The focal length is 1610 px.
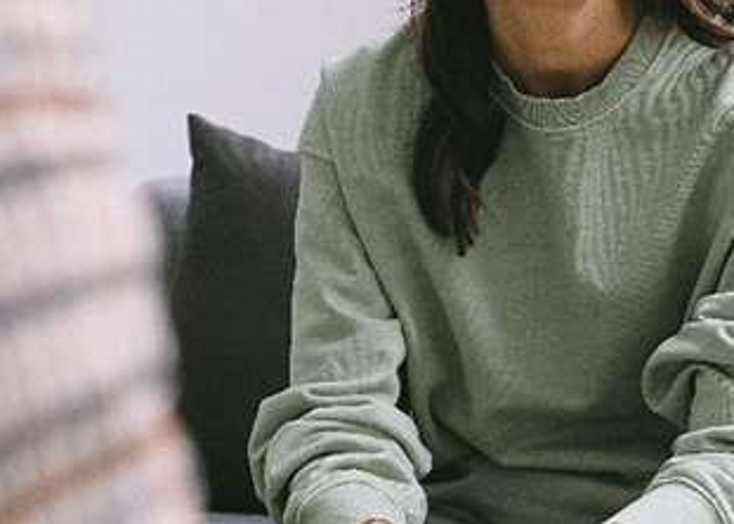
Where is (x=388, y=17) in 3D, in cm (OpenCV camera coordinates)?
(4, -43, 279)

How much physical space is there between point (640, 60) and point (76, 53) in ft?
3.80

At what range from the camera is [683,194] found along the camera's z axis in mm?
1392

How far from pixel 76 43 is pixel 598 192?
1120 millimetres

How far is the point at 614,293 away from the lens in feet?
4.60

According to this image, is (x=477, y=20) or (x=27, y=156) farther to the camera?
(x=477, y=20)

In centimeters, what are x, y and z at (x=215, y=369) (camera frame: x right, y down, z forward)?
(-18, 13, 195)

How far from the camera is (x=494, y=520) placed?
57.4 inches

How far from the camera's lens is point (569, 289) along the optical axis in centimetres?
142

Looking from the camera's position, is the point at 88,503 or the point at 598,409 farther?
the point at 598,409

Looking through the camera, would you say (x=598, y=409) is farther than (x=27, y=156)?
Yes

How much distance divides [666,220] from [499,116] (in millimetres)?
189

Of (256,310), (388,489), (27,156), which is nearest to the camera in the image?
(27,156)

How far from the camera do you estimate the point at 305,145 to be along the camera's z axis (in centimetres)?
156

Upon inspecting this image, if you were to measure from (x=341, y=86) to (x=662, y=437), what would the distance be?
0.45 meters

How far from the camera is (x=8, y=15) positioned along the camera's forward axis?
32cm

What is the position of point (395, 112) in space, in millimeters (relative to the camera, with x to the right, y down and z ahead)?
(27, -141, 1513)

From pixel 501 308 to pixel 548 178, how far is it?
0.12 meters

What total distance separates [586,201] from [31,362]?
1.15m

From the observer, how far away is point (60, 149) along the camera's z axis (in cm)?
32

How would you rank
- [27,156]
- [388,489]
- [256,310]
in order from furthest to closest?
[256,310], [388,489], [27,156]

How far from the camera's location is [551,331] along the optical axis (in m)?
1.42

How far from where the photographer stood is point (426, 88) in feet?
4.97
